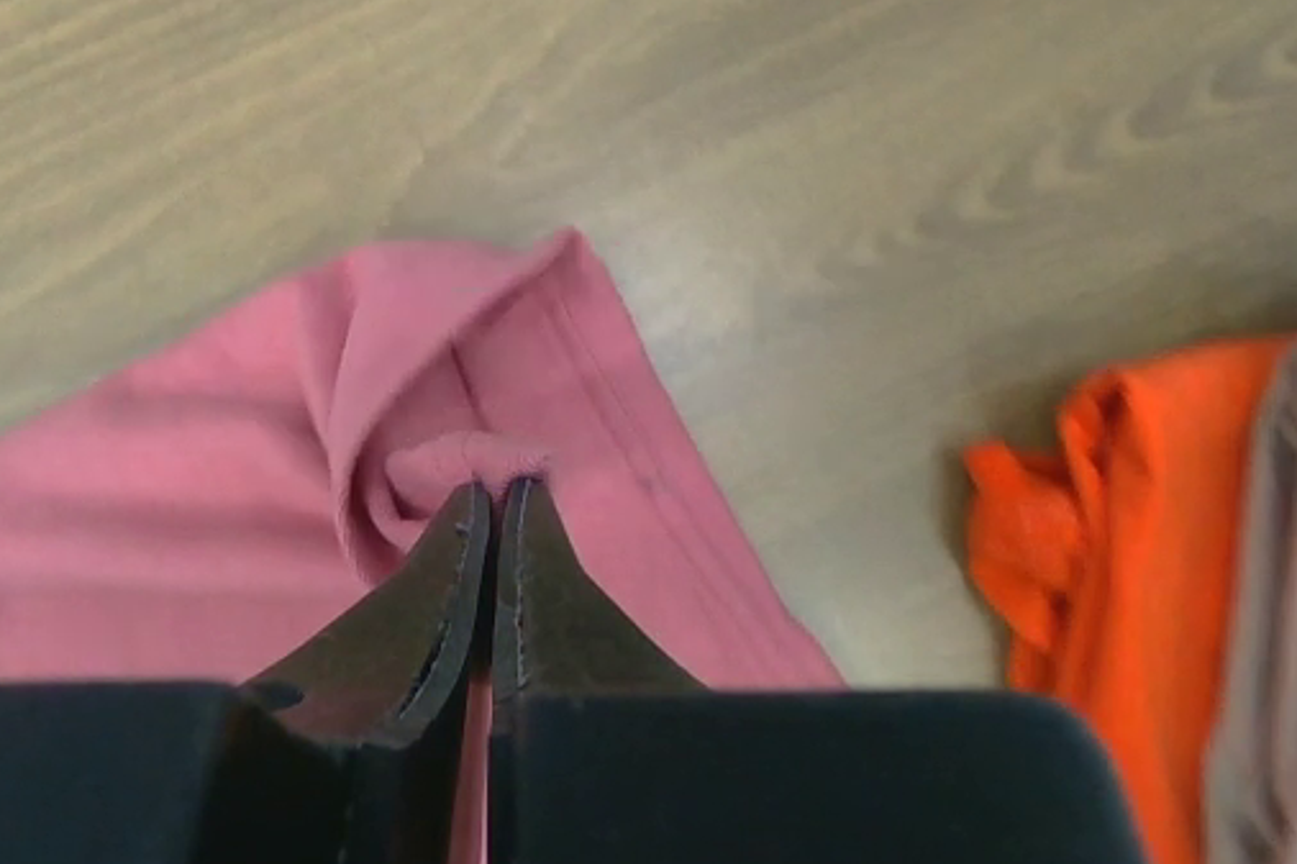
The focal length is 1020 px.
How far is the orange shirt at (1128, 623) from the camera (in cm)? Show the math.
Actual size ≈ 5.7 cm
Edge pixels: (989, 601), (1227, 640)
Size in the image = sqrt((1227 - 989)^2 + (640 - 601)^2) = 241 px
Depth = focal length * actual size / size in the image = 1020 * 5.7 / 241 = 24.1 cm
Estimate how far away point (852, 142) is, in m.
0.271
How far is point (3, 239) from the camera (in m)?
0.261
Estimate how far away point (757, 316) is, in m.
0.268
